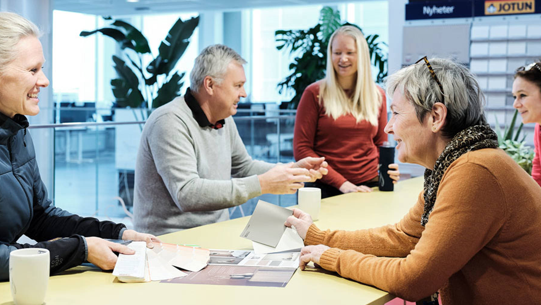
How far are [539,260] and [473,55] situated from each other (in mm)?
4303

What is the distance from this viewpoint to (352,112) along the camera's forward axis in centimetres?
345

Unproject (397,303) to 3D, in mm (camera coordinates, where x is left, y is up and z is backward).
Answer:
(-850, -1007, -4307)

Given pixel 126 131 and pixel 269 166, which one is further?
pixel 126 131

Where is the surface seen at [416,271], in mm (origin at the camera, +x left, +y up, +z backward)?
(-348, -282, -1528)

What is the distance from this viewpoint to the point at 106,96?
12.5 m

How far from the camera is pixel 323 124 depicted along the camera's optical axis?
3441 millimetres

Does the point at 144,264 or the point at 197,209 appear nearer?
the point at 144,264

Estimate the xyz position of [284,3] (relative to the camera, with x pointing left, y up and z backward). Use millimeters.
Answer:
(-239, 2511, -10682)

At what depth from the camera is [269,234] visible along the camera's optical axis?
2.04 m

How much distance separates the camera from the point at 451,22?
555cm

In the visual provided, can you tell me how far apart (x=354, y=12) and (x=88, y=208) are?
8.68 metres

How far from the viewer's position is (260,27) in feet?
47.1

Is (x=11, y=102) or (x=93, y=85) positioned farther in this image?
(x=93, y=85)

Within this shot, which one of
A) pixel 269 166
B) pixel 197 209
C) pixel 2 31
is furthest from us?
pixel 269 166

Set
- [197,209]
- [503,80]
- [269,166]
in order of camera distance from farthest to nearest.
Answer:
[503,80], [269,166], [197,209]

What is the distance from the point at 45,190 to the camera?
6.72 feet

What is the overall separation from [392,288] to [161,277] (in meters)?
0.59

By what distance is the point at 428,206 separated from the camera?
5.62 feet

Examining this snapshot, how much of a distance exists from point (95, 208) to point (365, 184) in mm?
3036

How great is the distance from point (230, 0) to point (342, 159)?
7349 mm

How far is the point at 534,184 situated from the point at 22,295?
1.22m

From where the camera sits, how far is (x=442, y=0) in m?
5.52
